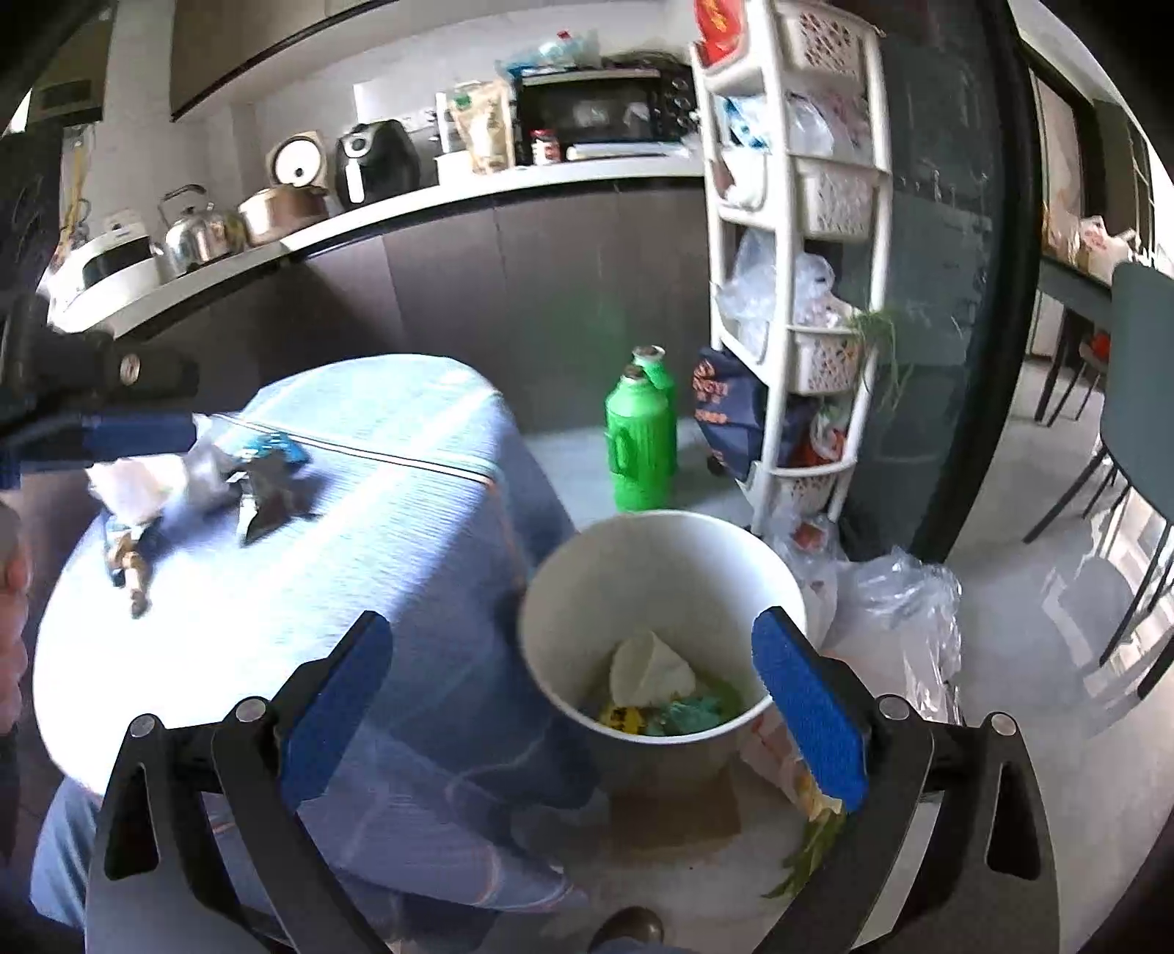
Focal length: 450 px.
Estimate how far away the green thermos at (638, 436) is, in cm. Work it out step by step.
Real size: about 13.0 cm
Edges: (606, 438), (667, 436)
Size in the image = sqrt((667 - 606)^2 + (438 - 436)^2) = 61 px
Distance from the camera = focal length * real size / size in the image = 450 * 13.0 / 61 = 95.9 cm
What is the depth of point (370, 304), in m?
1.06
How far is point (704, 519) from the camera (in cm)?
34.9
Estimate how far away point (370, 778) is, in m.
0.18
